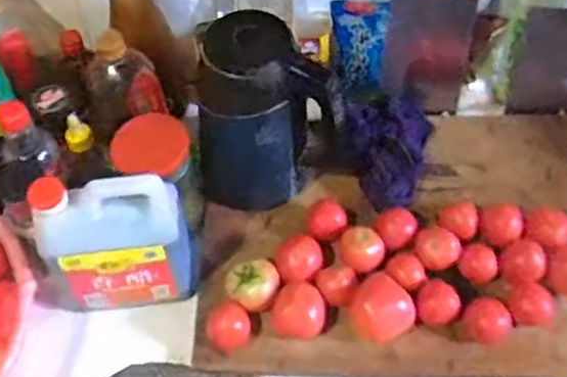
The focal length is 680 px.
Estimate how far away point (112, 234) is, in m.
0.75
